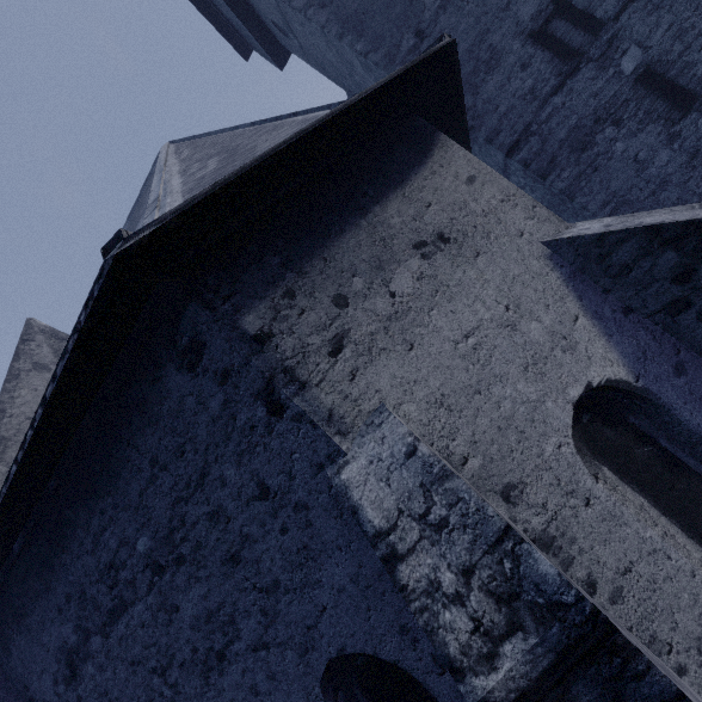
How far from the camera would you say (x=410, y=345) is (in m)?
3.28

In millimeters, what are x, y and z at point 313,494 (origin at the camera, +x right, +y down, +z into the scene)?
(-303, 1143, 3005)

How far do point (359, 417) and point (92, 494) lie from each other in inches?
121

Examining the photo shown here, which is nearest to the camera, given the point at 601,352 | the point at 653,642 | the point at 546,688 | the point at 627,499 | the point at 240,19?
the point at 546,688

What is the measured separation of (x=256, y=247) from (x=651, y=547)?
397cm

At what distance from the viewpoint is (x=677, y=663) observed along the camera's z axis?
2592 mm

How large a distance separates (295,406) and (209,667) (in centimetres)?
285

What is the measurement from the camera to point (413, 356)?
3244 mm

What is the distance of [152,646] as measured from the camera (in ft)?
12.6

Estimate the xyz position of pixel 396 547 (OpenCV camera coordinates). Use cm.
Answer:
(26, 115, 222)

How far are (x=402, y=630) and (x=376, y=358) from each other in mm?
2088

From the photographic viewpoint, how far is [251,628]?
11.1 ft

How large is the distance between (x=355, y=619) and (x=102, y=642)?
320cm

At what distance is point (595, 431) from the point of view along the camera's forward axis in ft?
10.9

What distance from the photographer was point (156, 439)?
3513 mm

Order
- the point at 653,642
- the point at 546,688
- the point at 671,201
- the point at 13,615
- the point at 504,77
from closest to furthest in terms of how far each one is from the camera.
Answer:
the point at 546,688 < the point at 653,642 < the point at 13,615 < the point at 671,201 < the point at 504,77

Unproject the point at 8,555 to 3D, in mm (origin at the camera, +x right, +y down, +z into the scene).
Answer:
(-4183, 2505, 4558)

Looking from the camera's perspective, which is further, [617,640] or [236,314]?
[236,314]

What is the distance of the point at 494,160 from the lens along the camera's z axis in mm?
6715

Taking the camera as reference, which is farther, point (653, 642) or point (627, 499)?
point (627, 499)

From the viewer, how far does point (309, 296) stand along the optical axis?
3.35 metres

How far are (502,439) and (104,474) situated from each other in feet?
12.5

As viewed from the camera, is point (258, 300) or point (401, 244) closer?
point (258, 300)
